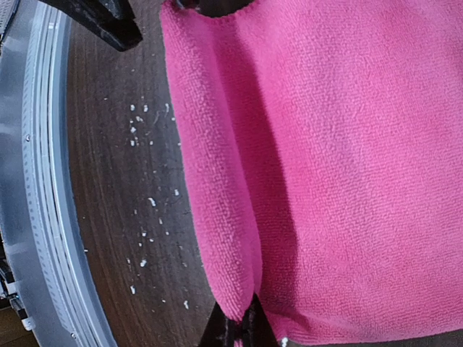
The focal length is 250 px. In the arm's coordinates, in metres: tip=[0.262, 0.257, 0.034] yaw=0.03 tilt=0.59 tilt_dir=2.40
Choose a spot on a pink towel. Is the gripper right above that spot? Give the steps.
Pink towel: pixel (319, 108)
Where the gripper would land: (260, 279)
Gap right in the picture ≈ 0.031 m
Gap up in the picture ≈ 0.076 m
Picture right, in the arm's axes = (cos(yaw), sin(yaw)) = (cos(0.03), sin(0.03)) = (1.000, 0.030)
Picture up, in the arm's axes = (-sin(yaw), cos(yaw)) = (-0.030, 1.000)
Move = gap right · picture right + gap up · picture up = 0.031 · (1.000, 0.030) + 0.076 · (-0.030, 1.000) = (0.029, 0.077) m
Target = tip + move = (0.262, 0.257) + (0.029, 0.077) = (0.291, 0.334) m
Length of the move = √(0.029² + 0.077²) = 0.082 m
Lined up (within 0.02 m)? 0.082 ≥ 0.02, so no
